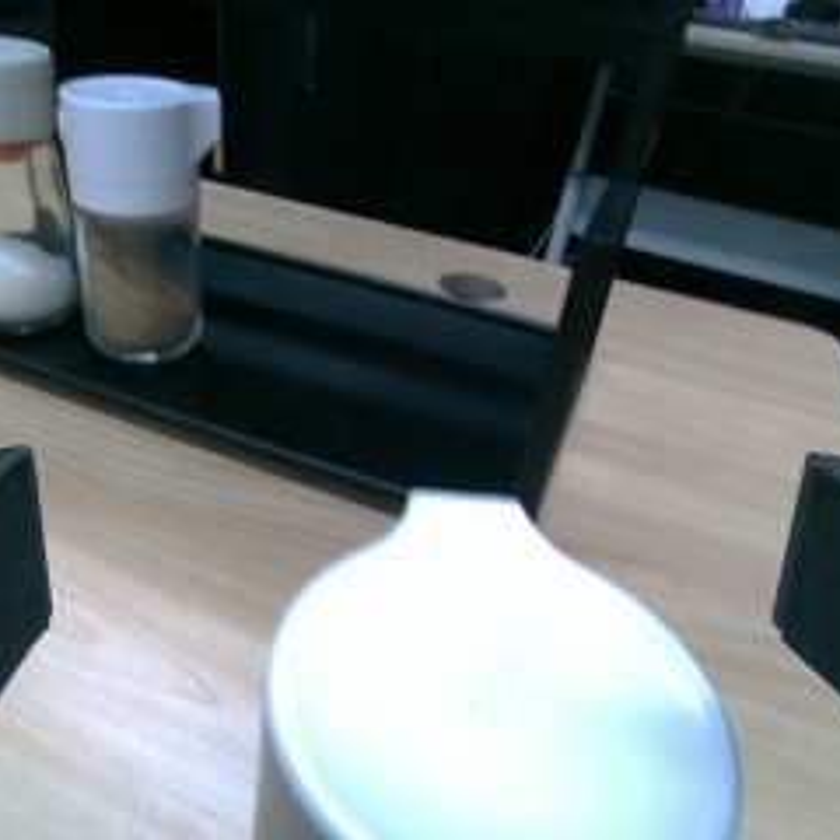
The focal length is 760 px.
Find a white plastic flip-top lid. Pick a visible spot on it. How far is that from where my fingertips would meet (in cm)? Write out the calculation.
Where the fingertips would meet: at (401, 464), depth ≈ 11.2 cm
White plastic flip-top lid: at (495, 708), depth ≈ 9.5 cm
Forward = object depth − fingertip depth = 9.5 − 11.2 = -1.7 cm
Right of the fingertips ≈ 1.0 cm
Down from the fingertips ≈ 3.0 cm
Total distance = √(forward² + right² + down²) = √((-1.7)² + 1.0² + 3.0²) = 3.6 cm
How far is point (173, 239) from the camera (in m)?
0.35
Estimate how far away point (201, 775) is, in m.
0.22
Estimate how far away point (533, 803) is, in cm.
8.6
